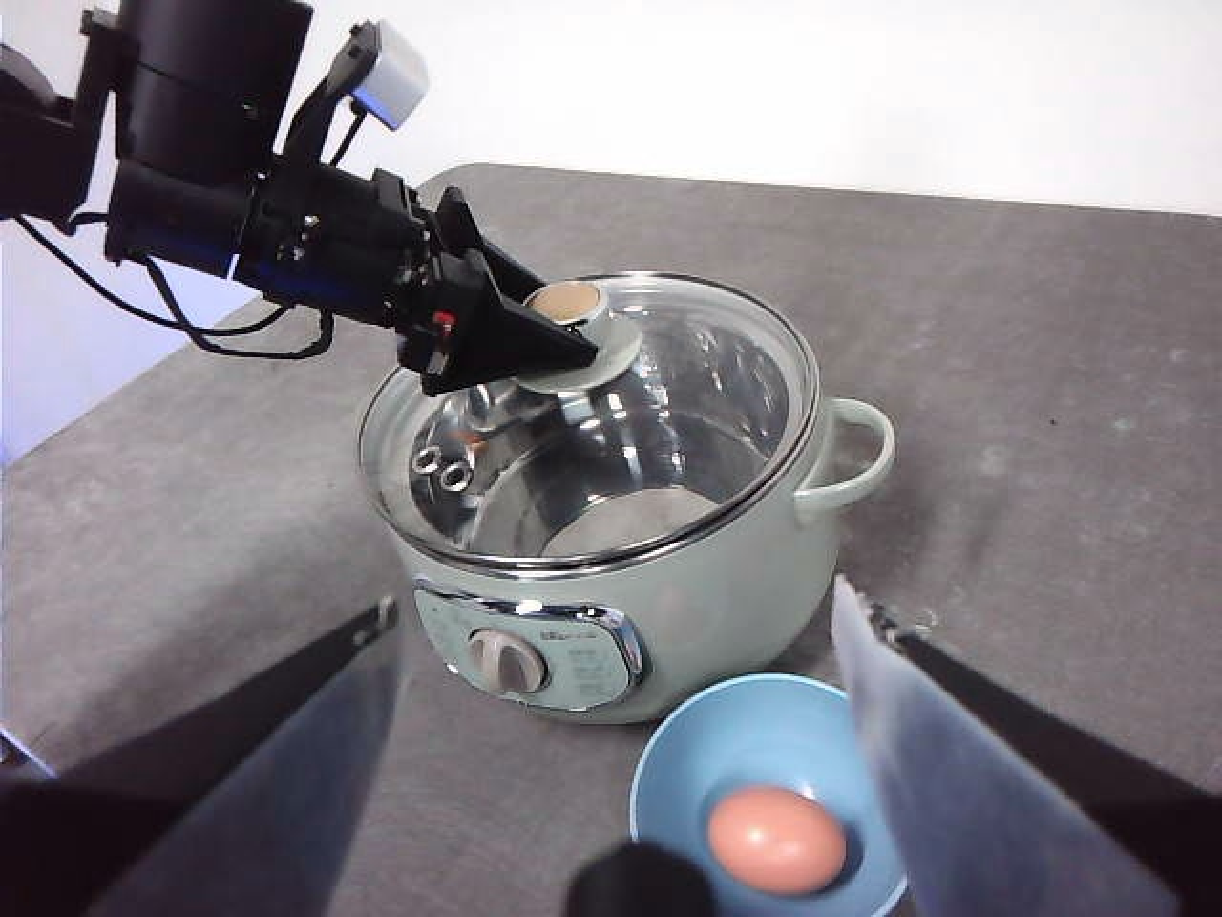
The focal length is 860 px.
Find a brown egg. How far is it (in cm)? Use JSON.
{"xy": [774, 837], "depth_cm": 36.0}
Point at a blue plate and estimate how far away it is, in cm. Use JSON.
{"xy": [669, 784], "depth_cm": 38.7}
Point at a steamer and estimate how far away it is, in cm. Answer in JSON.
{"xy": [764, 554], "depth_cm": 38.9}
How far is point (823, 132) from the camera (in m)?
0.820
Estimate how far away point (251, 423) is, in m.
0.733
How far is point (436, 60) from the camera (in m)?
1.004
